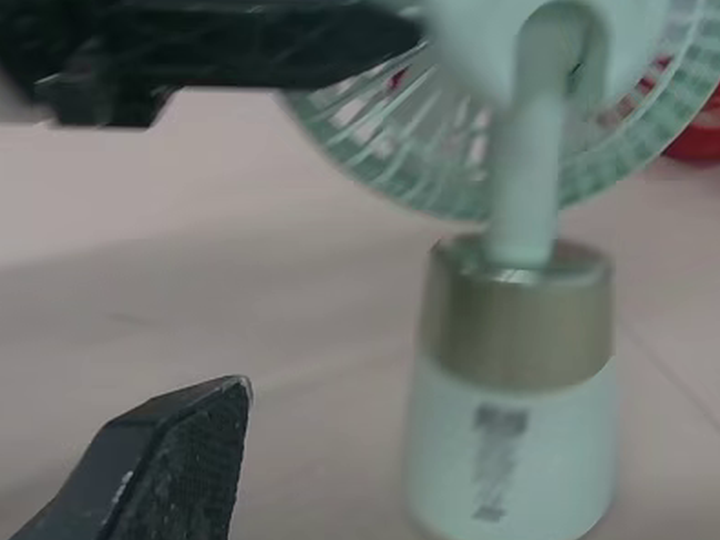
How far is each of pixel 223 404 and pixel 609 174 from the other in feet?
0.56

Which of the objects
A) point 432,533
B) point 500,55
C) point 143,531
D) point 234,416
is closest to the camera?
point 143,531

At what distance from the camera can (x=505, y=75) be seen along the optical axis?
0.556 feet

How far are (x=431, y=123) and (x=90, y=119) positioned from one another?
8.9cm

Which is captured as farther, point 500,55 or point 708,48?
point 708,48

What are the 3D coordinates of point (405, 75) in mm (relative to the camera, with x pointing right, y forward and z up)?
(13, 200, 53)

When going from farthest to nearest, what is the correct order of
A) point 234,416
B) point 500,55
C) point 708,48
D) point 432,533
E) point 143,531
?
point 432,533 > point 708,48 > point 500,55 > point 234,416 > point 143,531

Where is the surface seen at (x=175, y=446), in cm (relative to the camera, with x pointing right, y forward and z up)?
(-1.9, 7.6, -1.8)

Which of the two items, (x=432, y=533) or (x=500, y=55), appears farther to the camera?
(x=432, y=533)

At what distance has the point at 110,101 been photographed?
0.630 ft

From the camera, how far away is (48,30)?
184 mm

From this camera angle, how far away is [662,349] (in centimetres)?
33.0

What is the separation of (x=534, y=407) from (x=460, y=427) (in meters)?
0.03

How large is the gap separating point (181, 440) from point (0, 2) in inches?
5.77

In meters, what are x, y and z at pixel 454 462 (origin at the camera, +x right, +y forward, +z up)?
(0.031, 0.231, -0.064)

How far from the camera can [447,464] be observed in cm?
23.3

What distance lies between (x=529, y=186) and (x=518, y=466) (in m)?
0.09

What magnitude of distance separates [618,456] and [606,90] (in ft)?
0.54

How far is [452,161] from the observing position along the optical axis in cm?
21.3

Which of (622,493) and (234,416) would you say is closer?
(234,416)

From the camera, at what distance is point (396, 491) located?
0.27m

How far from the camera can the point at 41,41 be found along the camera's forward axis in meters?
0.18

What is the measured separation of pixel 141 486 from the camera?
0.07 m
